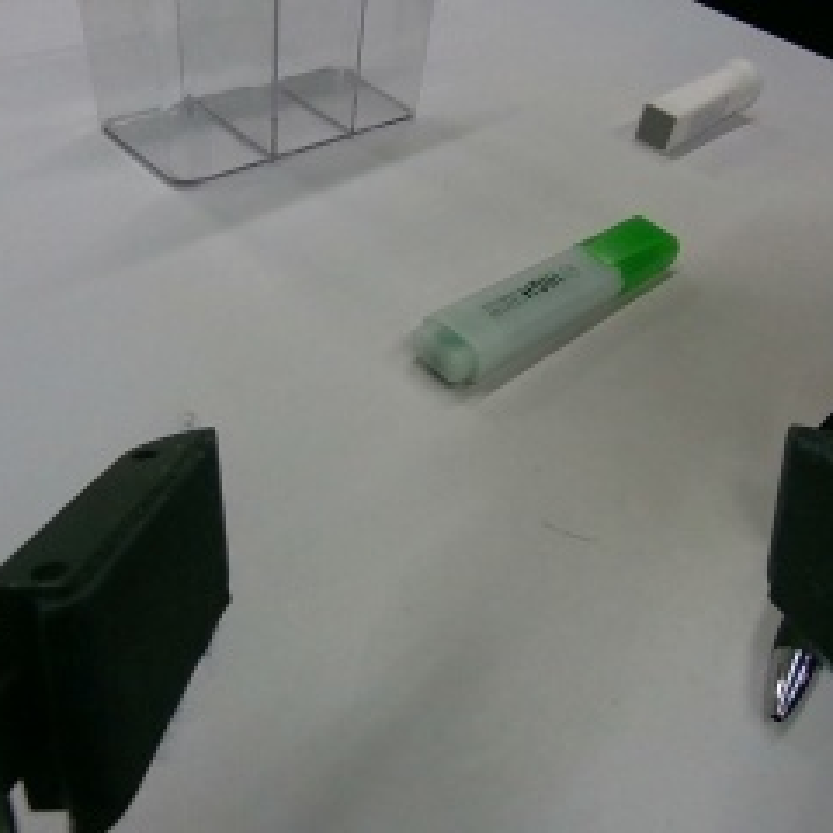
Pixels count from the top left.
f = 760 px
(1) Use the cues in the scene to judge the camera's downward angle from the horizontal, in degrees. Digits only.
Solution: 46
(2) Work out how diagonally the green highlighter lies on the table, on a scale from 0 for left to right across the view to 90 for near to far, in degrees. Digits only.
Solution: 42
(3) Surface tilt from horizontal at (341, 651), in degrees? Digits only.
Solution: 0
